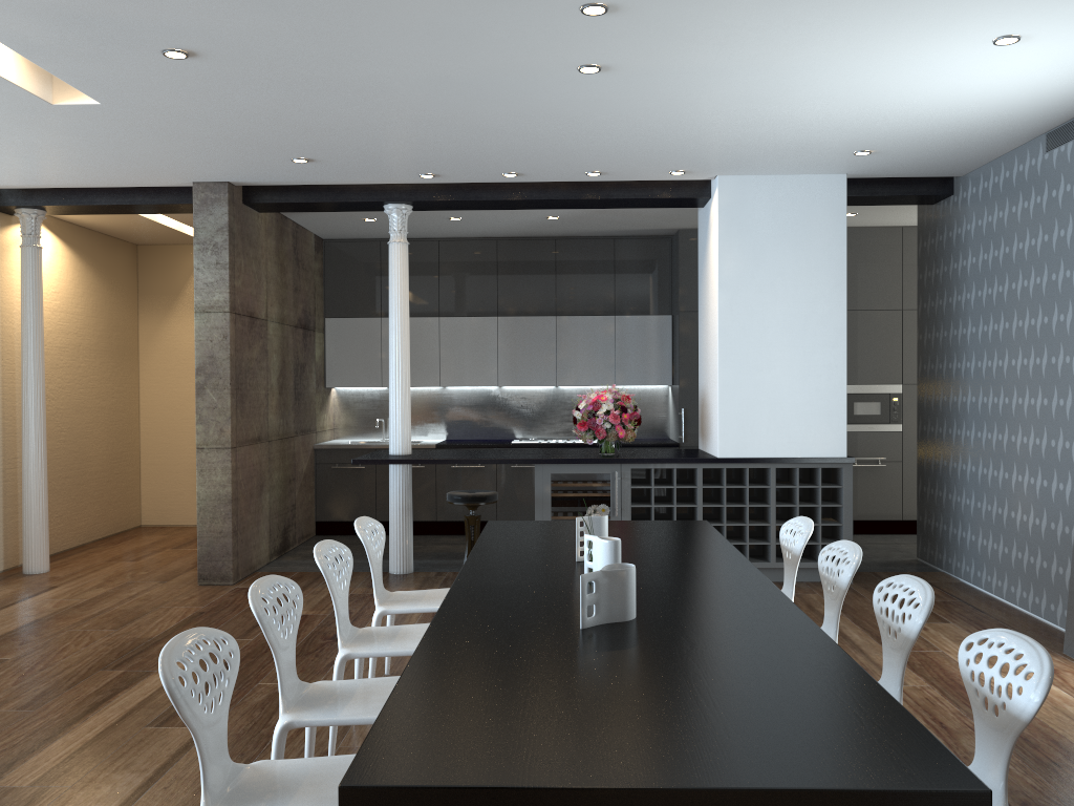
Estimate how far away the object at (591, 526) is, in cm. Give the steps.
Edges: (607, 505), (576, 561)
True size ≈ 27.2 cm
Size in pixels = √((607 − 576)² + (561 − 505)²) = 64 px
Focal length ≈ 930 px
Depth = focal length × true size / size in pixels = 930 × 27.2 / 64 = 395.2 cm
